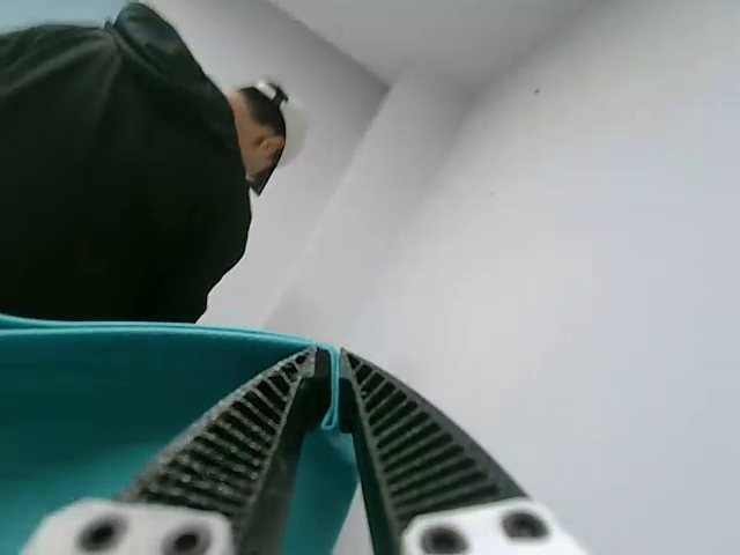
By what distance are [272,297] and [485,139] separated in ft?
2.780

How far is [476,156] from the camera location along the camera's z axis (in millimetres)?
1254

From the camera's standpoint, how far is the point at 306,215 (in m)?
1.782

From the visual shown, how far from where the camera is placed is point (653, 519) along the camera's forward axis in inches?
15.31

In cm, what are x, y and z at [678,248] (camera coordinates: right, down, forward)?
(30.9, -2.1, 51.9)

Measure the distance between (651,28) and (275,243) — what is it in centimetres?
121.8

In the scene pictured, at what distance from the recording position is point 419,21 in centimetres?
148.1

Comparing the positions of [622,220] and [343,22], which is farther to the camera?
[343,22]

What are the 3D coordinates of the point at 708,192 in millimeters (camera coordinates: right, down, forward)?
(342, -77, 523)

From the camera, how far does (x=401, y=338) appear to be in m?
1.052

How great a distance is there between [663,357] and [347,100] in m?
1.588

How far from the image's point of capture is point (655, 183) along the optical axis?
1.986 feet

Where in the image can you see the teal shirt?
(104, 415)

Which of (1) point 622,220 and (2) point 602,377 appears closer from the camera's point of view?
(2) point 602,377

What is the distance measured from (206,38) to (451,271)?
1.243 meters

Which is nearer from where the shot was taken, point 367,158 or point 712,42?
point 712,42

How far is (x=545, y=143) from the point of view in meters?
0.941

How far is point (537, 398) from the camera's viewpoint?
23.21 inches
